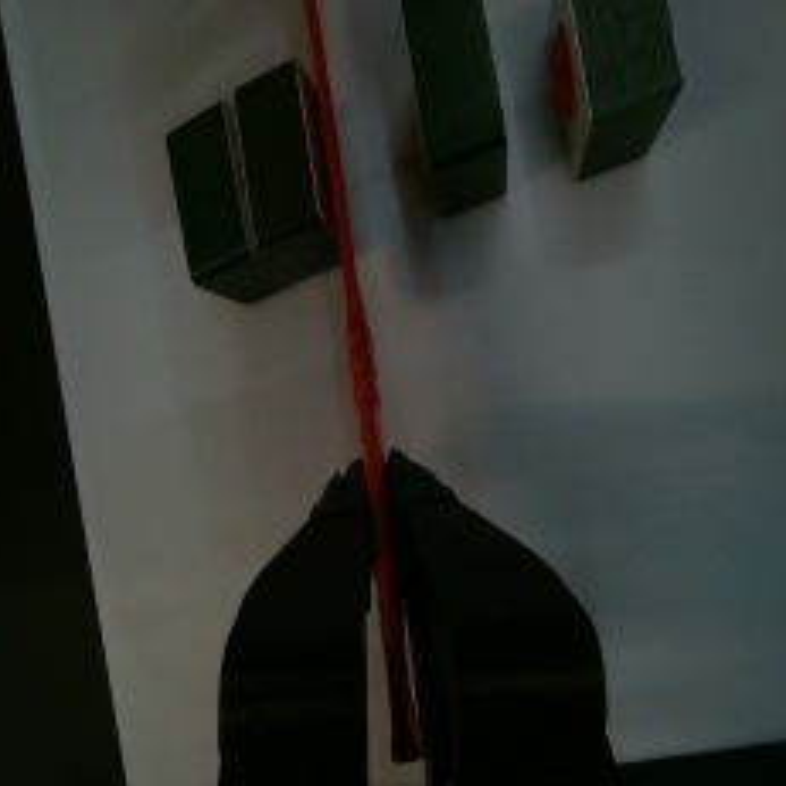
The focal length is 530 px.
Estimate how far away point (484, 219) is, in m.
0.17
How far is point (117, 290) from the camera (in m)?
0.20
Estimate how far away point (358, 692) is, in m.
0.07
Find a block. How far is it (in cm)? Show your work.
Pixel: (450, 42)
Endpoints: (420, 108), (498, 97)
Size in the image = sqrt((498 - 420)**2 + (108 - 97)**2) = 79 px
Physical size ~ 1.9 cm
Distance from the camera = focal length * physical size / size in the image = 530 * 1.9 / 79 = 12.7 cm
